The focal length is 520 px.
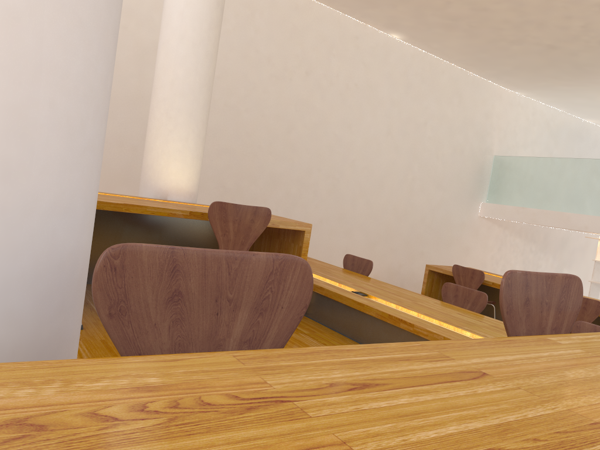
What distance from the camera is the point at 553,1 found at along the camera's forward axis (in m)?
5.26

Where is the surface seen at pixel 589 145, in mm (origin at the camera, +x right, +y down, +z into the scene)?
(5474, -1514, 9837)

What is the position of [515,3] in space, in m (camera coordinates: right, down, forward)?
(2.25, -2.31, 5.44)

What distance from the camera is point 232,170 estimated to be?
19.2ft

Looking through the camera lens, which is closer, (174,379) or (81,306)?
(174,379)

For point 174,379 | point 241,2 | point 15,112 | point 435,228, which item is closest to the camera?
point 174,379

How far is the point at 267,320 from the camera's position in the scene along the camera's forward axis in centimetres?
92

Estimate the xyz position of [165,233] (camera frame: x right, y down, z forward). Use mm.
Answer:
(-940, 59, 3634)

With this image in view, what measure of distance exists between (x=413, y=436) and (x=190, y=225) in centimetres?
338

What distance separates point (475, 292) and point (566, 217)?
14.3 ft

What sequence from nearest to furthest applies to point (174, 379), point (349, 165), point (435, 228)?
point (174, 379) → point (349, 165) → point (435, 228)

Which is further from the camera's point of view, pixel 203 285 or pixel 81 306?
pixel 81 306

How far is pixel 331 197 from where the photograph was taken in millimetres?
6654

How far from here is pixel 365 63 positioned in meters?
6.66

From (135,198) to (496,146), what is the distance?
6656 millimetres

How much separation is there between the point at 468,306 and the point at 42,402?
350cm

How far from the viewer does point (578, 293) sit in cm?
150

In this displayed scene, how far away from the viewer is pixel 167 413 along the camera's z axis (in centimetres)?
44

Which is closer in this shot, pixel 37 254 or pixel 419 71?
pixel 37 254

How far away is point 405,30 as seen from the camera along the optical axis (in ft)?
21.5

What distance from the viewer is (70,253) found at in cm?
89

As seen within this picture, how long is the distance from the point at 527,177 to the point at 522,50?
6.59ft

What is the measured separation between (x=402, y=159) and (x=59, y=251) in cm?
671
